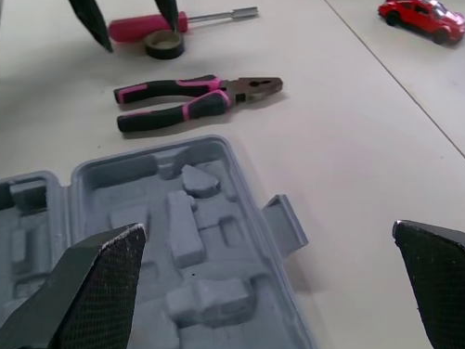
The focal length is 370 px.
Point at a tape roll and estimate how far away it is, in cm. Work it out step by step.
Location: (165, 45)
Edges: (145, 44), (183, 44)
Size in the image = 183 - 145 = 38 px
Actual size ≈ 4.0 cm
Depth = focal length × actual size / size in the image = 370 × 4.0 / 38 = 38.9 cm
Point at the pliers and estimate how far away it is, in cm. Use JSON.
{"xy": [216, 95], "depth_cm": 32.0}
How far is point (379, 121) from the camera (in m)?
0.324
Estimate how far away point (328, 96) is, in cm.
34.3
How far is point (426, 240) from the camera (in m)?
0.086
